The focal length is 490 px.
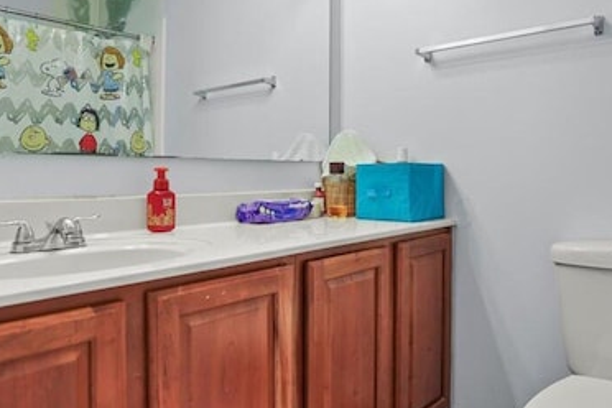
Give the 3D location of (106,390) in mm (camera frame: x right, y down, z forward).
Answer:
(-331, 316, 870)

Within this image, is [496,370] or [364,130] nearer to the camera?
[496,370]

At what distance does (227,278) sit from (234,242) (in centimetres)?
22

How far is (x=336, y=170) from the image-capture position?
1.83 meters

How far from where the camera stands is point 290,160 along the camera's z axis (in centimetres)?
195

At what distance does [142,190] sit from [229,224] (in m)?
0.29

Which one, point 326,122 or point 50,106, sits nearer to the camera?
point 50,106

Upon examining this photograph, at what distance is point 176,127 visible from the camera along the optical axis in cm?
159

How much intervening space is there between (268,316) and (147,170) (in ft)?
2.21

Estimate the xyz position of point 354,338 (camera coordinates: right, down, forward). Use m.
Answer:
(0.14, 0.38, 1.35)

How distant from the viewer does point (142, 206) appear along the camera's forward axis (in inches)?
58.7

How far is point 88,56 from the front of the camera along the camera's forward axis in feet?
4.69

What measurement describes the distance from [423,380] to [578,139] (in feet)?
3.09

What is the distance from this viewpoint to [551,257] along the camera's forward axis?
1.33 metres

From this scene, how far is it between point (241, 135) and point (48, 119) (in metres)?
0.60

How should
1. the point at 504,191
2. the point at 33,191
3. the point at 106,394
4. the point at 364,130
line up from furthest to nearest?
the point at 364,130 → the point at 504,191 → the point at 33,191 → the point at 106,394

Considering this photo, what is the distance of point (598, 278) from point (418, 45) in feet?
3.46

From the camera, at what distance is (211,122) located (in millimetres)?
1674

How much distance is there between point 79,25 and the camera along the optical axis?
1.41 meters

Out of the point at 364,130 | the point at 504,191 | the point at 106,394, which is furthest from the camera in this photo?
the point at 364,130

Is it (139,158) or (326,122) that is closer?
(139,158)

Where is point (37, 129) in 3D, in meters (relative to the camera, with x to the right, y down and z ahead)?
(-0.67, -0.19, 1.34)

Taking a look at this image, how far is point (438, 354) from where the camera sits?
5.55 ft
